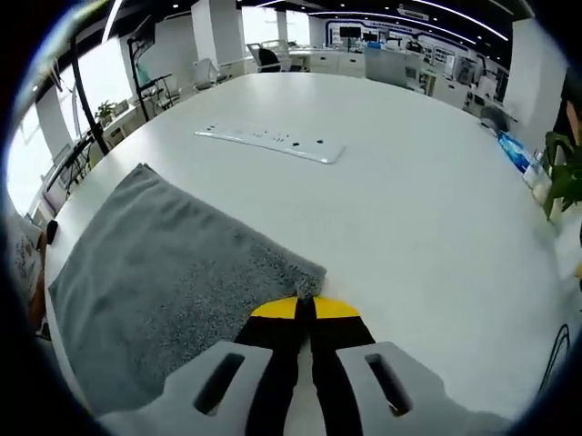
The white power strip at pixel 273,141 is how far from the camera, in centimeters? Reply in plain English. The distance from the camera to the white power strip at pixel 273,141 is 26.2 cm.
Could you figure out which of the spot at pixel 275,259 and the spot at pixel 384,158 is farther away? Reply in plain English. From the camera's viewpoint, the farther of the spot at pixel 275,259 and the spot at pixel 384,158 is the spot at pixel 384,158.
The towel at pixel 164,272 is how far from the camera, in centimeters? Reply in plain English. The estimated depth of the towel at pixel 164,272 from the camera is 12.5 cm.
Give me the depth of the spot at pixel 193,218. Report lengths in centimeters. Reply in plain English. The spot at pixel 193,218 is at a depth of 16.6 cm.
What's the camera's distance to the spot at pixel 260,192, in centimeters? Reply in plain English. The distance between the lens and the spot at pixel 260,192 is 19.5 cm.
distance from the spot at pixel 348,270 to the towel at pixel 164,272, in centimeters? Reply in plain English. The 3D distance between the spot at pixel 348,270 and the towel at pixel 164,272 comes to 15.2 cm.
